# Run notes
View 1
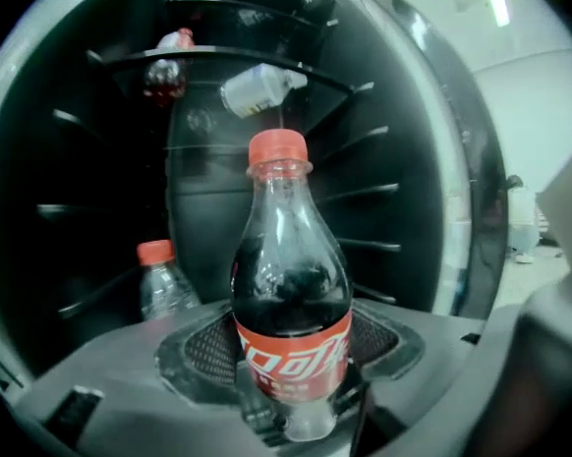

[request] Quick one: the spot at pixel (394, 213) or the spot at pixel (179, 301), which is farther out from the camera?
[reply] The spot at pixel (394, 213)
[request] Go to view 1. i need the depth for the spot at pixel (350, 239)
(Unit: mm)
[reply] Approximately 217 millimeters
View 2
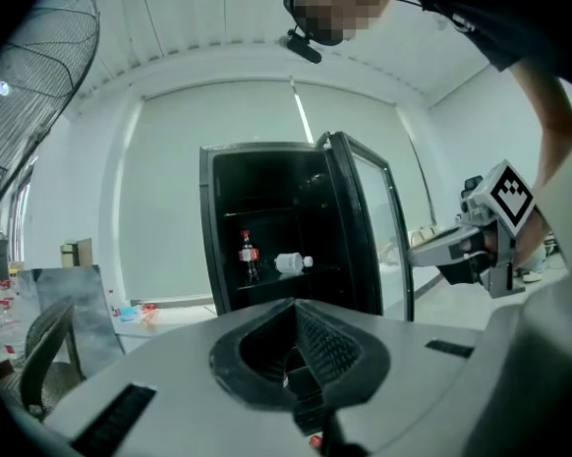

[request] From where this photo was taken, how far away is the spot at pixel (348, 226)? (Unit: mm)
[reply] Approximately 379 millimeters
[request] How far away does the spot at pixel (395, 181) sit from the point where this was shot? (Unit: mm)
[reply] Approximately 1432 millimeters
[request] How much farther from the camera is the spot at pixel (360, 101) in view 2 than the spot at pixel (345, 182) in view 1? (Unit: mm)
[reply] 1288 millimeters
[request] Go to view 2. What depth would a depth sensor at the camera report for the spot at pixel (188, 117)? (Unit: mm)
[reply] Approximately 1083 millimeters
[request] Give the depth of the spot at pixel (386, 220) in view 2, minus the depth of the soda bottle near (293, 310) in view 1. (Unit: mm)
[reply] 449 millimeters
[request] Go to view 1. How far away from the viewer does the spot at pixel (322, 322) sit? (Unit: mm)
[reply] Approximately 70 millimeters
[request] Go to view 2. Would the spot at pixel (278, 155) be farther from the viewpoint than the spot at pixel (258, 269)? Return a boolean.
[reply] False
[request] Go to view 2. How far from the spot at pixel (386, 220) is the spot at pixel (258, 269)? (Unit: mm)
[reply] Approximately 518 millimeters
